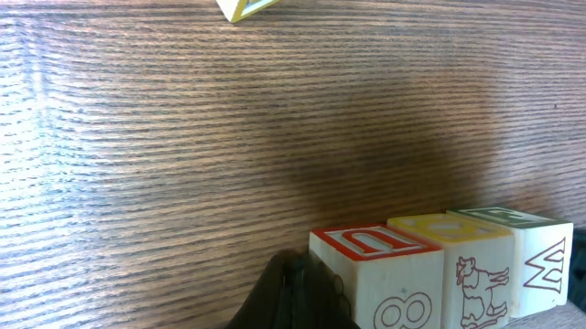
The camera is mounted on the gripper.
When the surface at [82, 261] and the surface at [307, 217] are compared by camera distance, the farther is the surface at [307, 217].
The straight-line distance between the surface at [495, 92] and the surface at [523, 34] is 30 millimetres.
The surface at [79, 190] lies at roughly 78 millimetres from the camera.
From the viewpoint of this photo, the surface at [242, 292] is 96 millimetres away.
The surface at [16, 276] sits 75 millimetres from the camera.
